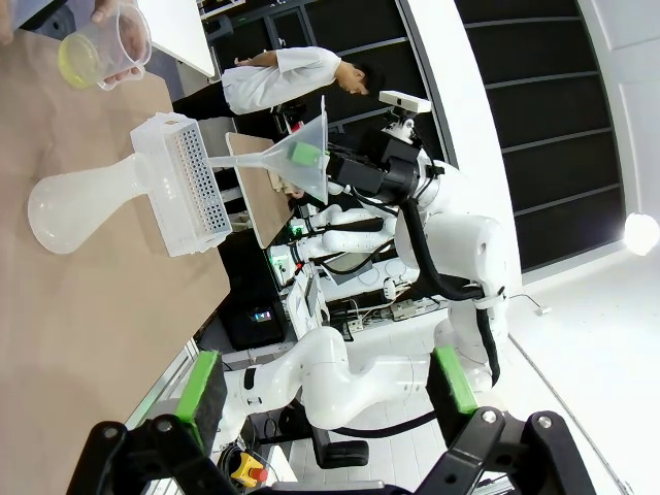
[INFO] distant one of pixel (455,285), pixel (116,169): Pixel (455,285).
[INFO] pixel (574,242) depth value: 471.6 cm.
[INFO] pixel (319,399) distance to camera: 70.1 cm.
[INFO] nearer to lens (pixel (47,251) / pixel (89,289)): Pixel (47,251).
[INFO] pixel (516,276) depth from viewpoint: 471.9 cm.
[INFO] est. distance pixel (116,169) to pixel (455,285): 47.9 cm.
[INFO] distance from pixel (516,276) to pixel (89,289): 518.6 cm.
